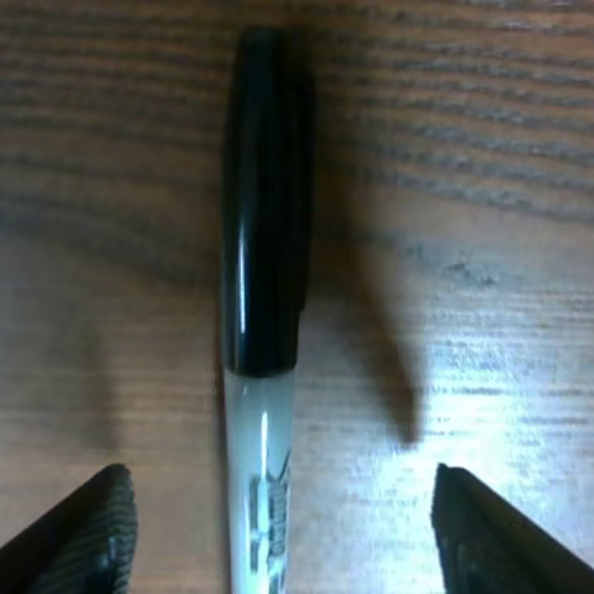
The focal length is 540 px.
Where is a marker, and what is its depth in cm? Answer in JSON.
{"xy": [268, 167], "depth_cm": 7.7}
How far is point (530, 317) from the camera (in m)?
0.098
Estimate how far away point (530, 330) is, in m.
0.099
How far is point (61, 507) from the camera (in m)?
0.075
